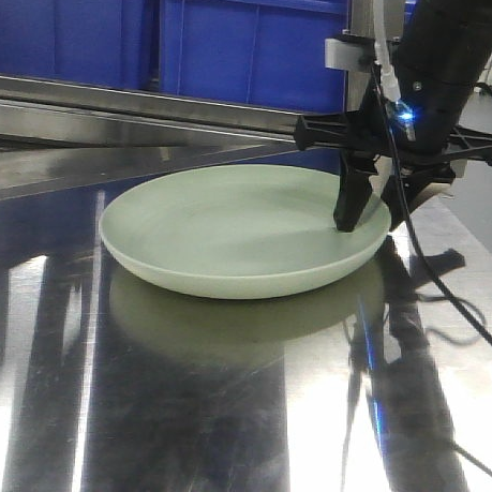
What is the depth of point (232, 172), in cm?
51.7
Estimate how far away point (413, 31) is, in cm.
33.2
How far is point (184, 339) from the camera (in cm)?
34.5
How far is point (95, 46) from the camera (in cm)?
82.5
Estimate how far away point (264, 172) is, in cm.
51.7
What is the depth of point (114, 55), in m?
0.827
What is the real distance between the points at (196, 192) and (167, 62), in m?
0.335
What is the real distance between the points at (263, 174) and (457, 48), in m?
0.235
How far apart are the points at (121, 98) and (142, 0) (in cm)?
18.2
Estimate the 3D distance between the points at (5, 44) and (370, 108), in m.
0.672
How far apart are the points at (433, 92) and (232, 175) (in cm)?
22.8
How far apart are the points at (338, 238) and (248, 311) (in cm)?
11.5
